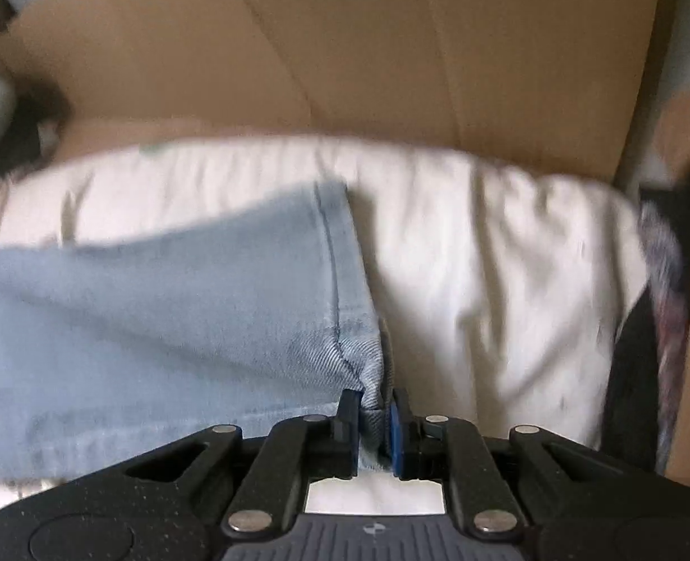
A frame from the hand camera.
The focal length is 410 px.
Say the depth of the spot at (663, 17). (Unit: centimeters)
11.2 centimeters
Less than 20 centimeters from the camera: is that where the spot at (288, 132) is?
nope
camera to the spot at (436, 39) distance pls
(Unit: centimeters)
18.8 centimeters
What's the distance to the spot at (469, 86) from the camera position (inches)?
8.1 inches
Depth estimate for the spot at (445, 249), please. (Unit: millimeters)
214 millimeters
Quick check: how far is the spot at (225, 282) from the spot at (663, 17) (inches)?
10.1 inches
